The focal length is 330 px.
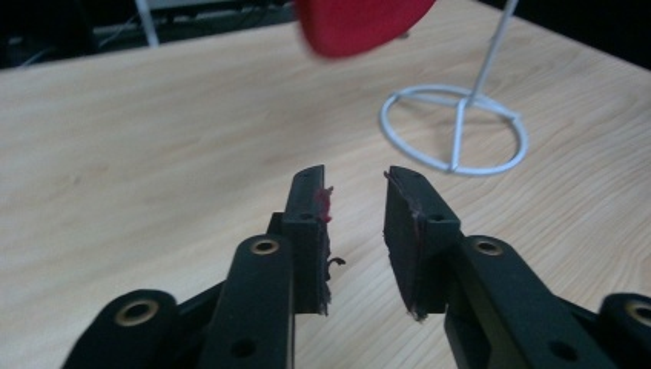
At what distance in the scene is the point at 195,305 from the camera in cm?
6.3

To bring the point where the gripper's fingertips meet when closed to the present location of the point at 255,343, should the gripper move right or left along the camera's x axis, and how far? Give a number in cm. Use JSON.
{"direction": "left", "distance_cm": 2.0}

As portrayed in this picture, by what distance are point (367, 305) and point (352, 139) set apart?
0.154m

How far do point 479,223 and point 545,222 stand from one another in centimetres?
5.3

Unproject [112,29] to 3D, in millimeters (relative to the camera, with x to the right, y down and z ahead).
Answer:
(-1101, -801, 1709)

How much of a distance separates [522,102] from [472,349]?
378mm

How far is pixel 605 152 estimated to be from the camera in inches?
12.28

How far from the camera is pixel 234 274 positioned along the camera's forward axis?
0.064 metres

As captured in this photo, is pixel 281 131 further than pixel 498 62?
No

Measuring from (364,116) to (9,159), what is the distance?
29.3 cm

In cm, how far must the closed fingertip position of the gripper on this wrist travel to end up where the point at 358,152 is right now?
17.8

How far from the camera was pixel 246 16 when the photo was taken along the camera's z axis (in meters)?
2.003

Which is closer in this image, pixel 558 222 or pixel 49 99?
pixel 558 222

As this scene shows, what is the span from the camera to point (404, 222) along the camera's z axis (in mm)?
86

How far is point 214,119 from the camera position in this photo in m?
0.306

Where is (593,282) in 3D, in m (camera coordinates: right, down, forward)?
(0.172, 0.062, 0.213)

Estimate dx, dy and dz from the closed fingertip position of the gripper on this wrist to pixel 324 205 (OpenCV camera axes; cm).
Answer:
(-1.0, -0.2, -2.4)

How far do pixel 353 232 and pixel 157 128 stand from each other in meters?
0.196

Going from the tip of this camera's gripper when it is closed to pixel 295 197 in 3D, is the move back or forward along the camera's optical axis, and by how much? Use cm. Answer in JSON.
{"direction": "back", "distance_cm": 2.6}

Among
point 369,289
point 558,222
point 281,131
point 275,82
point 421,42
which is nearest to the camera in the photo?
point 369,289

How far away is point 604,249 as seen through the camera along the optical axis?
232mm

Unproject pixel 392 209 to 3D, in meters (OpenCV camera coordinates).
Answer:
(0.019, 0.007, 0.097)

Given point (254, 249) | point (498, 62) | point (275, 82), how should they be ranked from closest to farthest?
point (254, 249)
point (275, 82)
point (498, 62)

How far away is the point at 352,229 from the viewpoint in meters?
0.229

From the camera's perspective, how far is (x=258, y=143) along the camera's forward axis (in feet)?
0.939

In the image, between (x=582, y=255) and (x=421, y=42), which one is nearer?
(x=582, y=255)

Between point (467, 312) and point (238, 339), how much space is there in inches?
1.85
